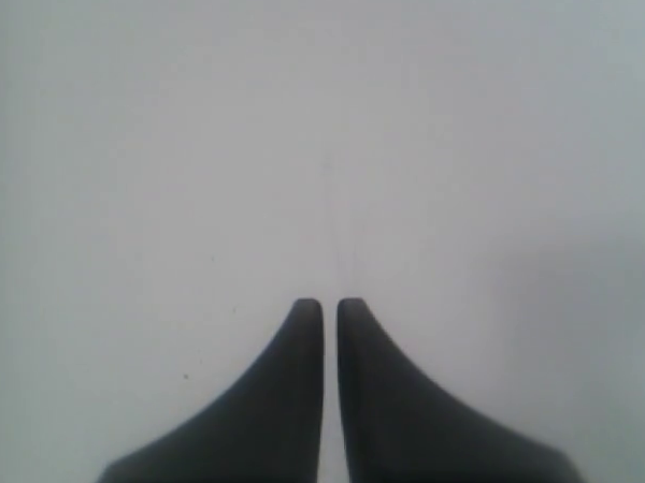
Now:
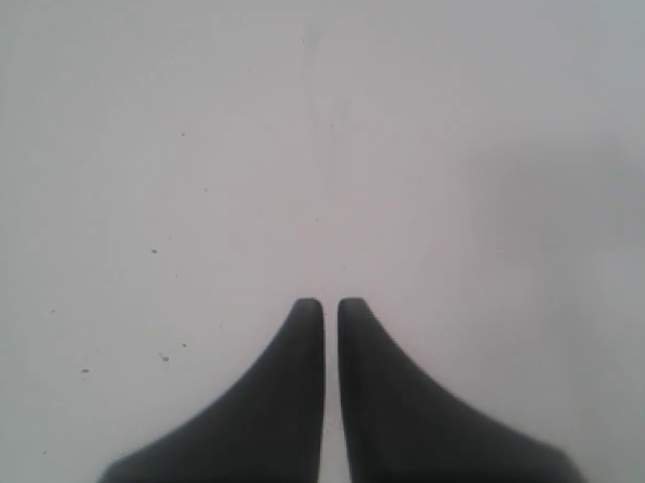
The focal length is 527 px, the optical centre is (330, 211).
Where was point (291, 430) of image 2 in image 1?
on the gripper
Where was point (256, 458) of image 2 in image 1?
on the gripper
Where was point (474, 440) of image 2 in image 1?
on the gripper
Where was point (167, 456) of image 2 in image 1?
on the gripper
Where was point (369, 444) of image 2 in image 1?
on the gripper
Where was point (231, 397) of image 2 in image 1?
on the gripper
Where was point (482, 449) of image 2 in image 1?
on the gripper
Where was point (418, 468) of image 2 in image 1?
on the gripper
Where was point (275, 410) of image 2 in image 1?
on the gripper
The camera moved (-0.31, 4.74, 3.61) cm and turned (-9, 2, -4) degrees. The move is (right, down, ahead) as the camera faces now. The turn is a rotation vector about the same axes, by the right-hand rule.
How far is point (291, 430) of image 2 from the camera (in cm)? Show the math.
Match in image 1: it moves with the camera, so can't triangulate
Depth by eye ~ 6.9 cm
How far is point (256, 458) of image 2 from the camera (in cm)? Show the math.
Match in image 1: it moves with the camera, so can't triangulate
Depth by eye ~ 5.5 cm
